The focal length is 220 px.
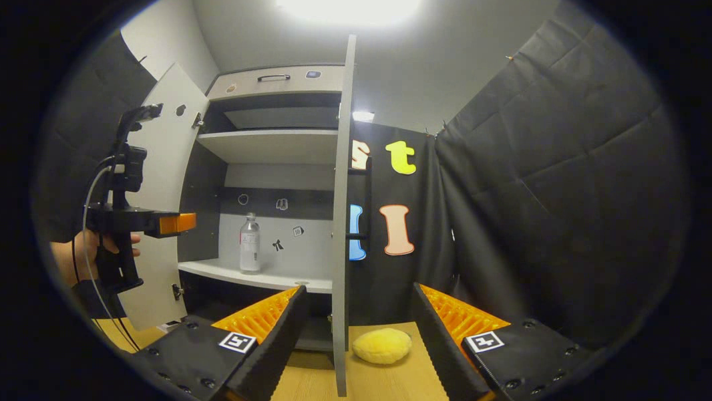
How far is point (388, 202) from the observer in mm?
1128

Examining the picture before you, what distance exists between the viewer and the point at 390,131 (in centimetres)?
136.3

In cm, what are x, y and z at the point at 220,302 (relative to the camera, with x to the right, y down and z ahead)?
(-55.2, 47.1, 65.4)

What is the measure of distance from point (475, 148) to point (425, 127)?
1.981 feet

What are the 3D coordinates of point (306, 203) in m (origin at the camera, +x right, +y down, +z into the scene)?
(-0.176, 0.013, 0.748)

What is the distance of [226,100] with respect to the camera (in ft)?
1.713

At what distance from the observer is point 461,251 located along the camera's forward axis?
3.276ft

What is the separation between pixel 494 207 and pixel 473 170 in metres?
0.259

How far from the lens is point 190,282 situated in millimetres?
482

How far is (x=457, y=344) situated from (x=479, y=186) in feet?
3.323

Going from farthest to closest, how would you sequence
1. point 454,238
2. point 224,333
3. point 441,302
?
point 454,238 > point 441,302 > point 224,333

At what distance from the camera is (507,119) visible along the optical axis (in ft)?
2.280

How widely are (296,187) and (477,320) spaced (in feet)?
2.416

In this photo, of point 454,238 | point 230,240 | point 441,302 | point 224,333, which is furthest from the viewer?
point 454,238

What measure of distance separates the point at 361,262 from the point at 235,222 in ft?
1.969

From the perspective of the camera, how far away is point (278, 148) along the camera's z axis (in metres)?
0.617

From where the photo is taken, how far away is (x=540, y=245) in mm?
532

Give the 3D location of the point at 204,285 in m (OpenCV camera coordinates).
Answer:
(-0.547, 0.349, 0.572)

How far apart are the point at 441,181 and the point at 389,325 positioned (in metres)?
0.965

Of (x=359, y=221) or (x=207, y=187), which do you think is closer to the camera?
(x=207, y=187)

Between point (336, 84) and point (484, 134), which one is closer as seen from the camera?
point (336, 84)

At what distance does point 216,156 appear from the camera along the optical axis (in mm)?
626

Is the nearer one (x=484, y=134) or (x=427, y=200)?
(x=484, y=134)
